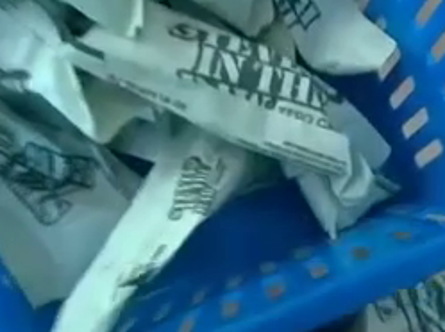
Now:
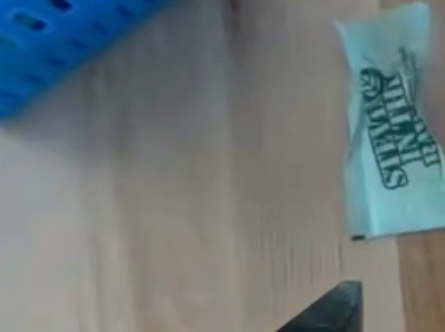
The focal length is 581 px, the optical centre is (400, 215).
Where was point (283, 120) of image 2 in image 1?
out of view
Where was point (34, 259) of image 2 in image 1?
out of view
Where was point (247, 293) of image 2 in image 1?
out of view
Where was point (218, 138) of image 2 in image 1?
out of view
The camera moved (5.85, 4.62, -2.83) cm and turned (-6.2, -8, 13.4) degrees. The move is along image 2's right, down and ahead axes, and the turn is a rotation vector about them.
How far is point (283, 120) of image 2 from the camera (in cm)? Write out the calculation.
Match in image 1: out of view, so can't triangulate
Depth ≈ 16.0 cm
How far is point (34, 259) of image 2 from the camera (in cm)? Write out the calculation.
Match in image 1: out of view, so can't triangulate
Depth ≈ 15.6 cm
